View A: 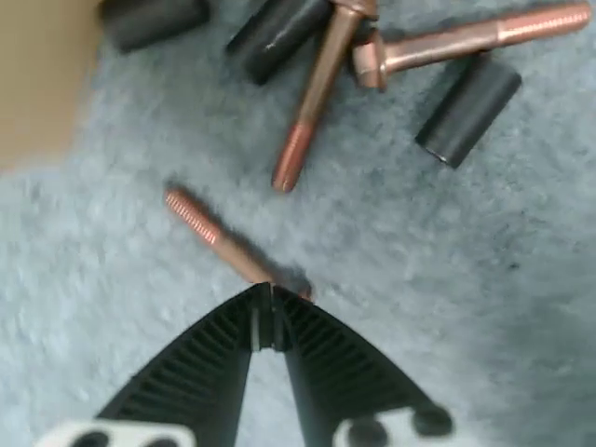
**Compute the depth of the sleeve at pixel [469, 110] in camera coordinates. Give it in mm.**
approximately 136 mm

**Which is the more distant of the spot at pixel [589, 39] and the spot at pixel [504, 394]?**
the spot at pixel [504, 394]

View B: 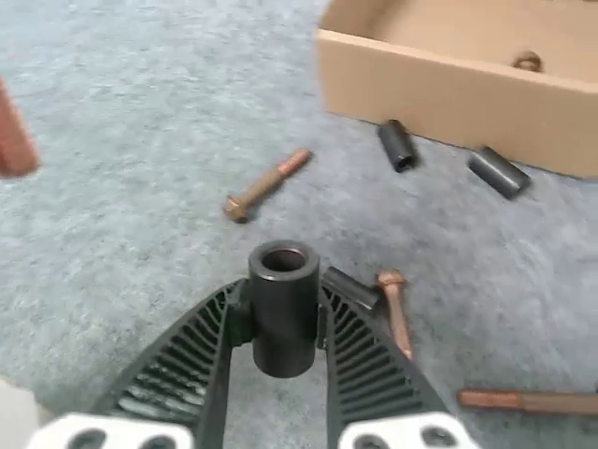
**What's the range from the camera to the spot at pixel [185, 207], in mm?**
approximately 302 mm

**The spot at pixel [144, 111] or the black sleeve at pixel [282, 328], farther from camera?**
the spot at pixel [144, 111]

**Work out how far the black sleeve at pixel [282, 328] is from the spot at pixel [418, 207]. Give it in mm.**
approximately 184 mm

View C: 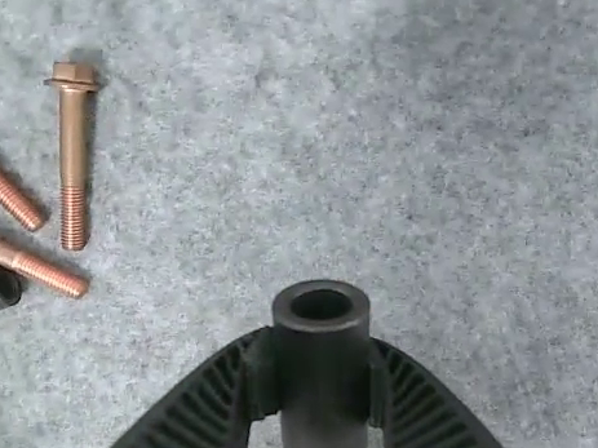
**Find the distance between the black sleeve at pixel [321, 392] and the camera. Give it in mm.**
approximately 118 mm

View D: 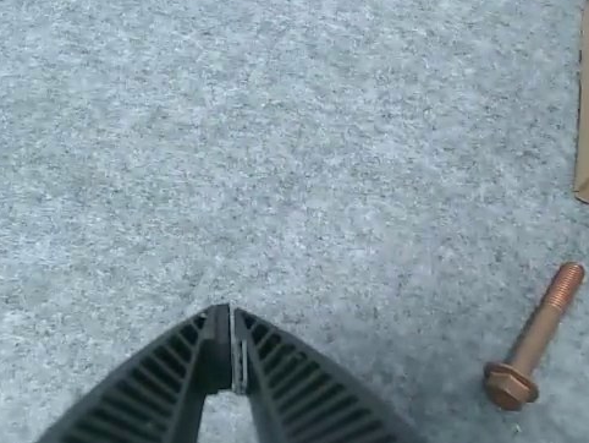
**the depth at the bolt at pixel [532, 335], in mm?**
approximately 229 mm

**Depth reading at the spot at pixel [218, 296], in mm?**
approximately 228 mm

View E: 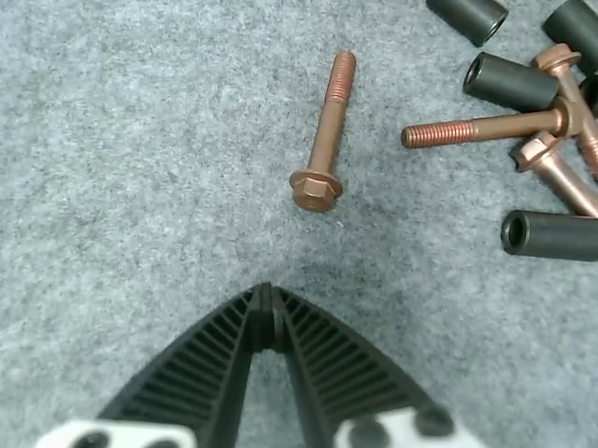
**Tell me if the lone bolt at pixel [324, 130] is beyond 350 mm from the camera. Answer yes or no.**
no

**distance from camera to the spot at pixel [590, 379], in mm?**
approximately 161 mm

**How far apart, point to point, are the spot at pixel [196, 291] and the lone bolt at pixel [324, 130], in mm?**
approximately 80 mm

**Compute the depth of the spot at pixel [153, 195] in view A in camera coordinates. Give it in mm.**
approximately 175 mm

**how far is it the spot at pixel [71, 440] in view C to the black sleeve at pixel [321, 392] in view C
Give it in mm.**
approximately 198 mm

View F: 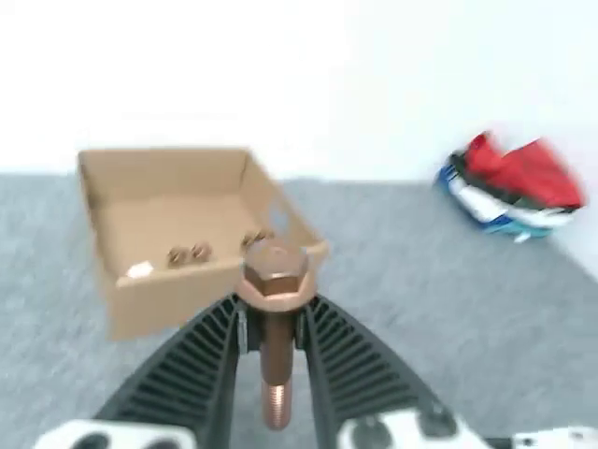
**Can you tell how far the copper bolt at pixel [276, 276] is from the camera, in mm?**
approximately 112 mm

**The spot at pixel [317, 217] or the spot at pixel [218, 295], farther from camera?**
the spot at pixel [317, 217]

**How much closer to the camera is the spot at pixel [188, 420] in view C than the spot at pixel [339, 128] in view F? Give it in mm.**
509 mm

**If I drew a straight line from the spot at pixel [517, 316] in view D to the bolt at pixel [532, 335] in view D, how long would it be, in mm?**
approximately 14 mm

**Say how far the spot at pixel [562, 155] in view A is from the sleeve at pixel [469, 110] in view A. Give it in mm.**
approximately 44 mm

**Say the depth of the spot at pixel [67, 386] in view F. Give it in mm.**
approximately 300 mm

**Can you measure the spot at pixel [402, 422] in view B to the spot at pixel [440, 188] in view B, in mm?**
approximately 227 mm

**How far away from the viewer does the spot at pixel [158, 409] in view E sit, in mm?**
approximately 81 mm

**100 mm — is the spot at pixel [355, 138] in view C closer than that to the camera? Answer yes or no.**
no

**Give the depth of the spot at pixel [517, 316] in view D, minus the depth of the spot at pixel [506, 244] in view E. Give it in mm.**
71 mm

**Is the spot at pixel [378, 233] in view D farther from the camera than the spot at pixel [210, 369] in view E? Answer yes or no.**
yes

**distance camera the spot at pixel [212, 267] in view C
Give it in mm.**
approximately 254 mm

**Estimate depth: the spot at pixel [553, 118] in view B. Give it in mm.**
approximately 241 mm

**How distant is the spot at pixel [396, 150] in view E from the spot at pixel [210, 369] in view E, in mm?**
approximately 125 mm

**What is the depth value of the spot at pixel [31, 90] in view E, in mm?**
approximately 173 mm

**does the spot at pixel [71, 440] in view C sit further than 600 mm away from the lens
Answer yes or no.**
no

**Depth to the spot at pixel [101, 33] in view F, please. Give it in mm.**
approximately 424 mm

